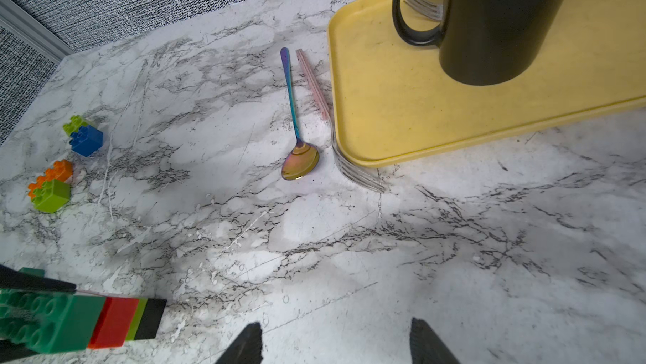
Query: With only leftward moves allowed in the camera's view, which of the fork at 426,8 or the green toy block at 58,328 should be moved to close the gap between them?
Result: The fork.
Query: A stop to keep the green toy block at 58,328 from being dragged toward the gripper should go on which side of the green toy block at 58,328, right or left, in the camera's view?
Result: Right.
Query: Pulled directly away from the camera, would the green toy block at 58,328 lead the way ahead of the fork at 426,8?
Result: No.
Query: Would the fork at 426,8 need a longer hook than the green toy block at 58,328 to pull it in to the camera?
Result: Yes.
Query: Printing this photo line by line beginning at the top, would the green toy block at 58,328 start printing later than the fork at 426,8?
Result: Yes.
